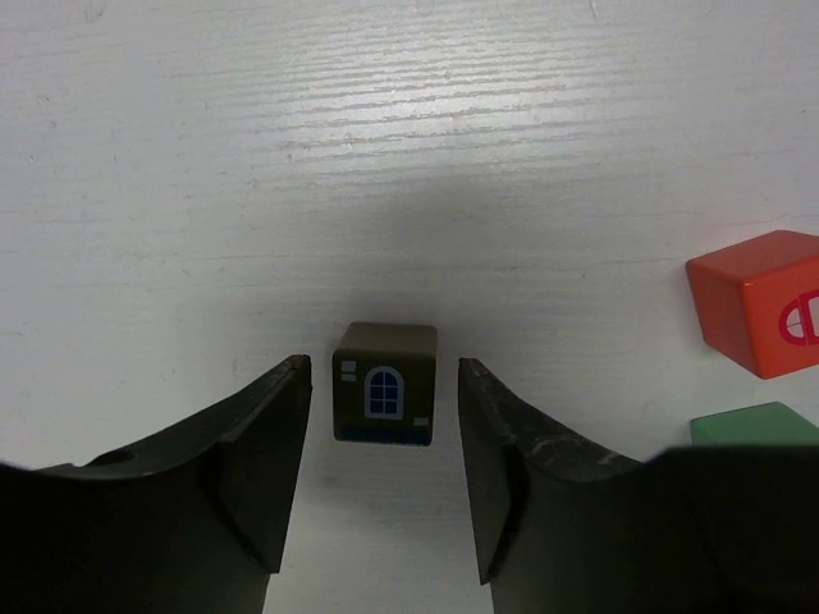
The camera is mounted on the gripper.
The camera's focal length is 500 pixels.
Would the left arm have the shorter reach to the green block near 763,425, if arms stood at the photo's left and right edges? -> No.
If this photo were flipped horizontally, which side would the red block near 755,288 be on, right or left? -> Left.
